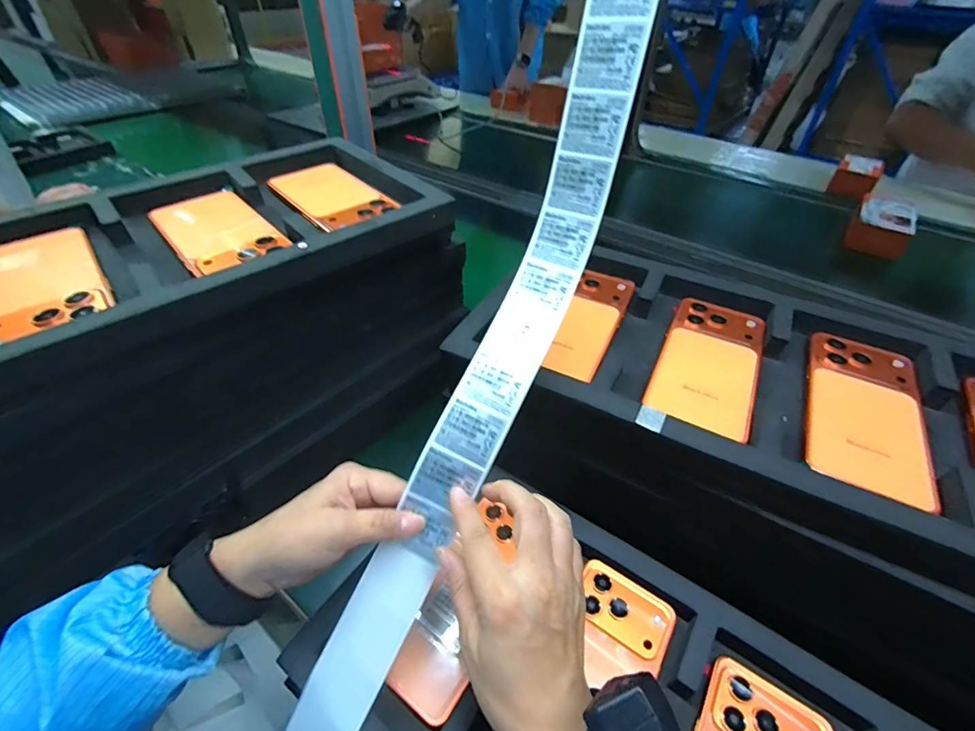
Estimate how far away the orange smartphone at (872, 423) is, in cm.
33.4
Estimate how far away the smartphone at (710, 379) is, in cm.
36.8
